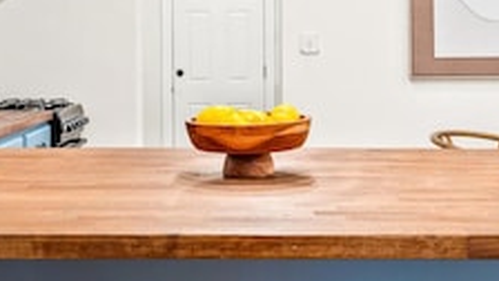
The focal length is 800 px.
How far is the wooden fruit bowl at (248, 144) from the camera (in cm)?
158.5
